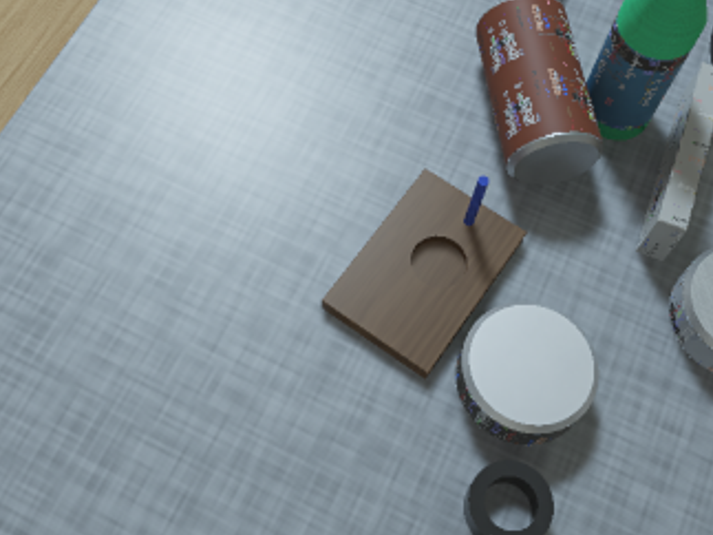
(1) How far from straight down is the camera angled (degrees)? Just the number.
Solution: 24
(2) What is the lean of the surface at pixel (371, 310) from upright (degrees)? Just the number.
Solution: 90
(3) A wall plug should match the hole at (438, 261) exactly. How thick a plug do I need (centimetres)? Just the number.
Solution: 3.8
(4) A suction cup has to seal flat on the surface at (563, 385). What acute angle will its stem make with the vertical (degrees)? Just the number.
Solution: 0
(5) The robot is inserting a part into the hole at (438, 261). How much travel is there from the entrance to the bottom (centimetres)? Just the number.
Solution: 0.8
